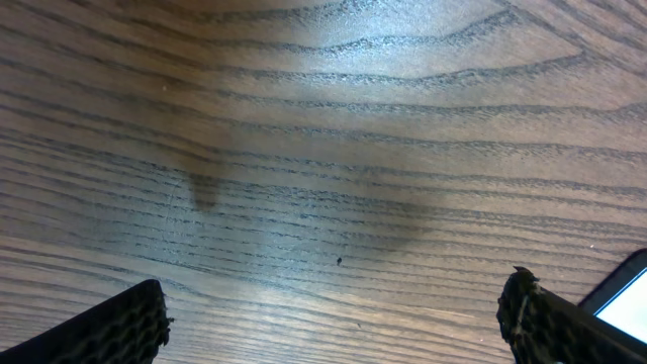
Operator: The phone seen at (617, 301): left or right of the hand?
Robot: right
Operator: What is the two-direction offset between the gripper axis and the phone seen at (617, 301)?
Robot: Go 14.5 cm right and 5.1 cm down.
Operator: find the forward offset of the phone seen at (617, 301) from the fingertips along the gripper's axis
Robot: Something like 4.8 cm.
